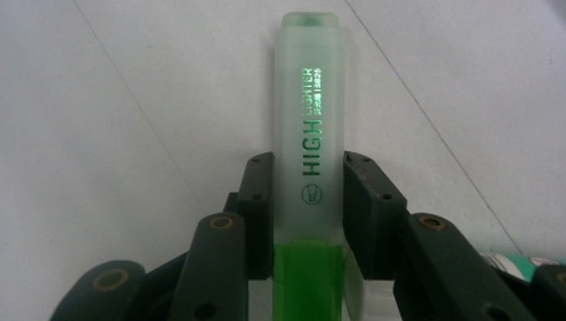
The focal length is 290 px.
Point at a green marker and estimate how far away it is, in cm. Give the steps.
Pixel: (309, 48)
Opposite edges: (275, 166), (340, 167)
Span in pixels = √((340 − 275)² + (167 − 166)²) = 65 px
True span ≈ 1.9 cm
Depth = focal length × true span / span in pixels = 290 × 1.9 / 65 = 8.5 cm
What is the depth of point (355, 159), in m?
0.088
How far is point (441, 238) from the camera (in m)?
0.063
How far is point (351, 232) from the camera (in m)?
0.081
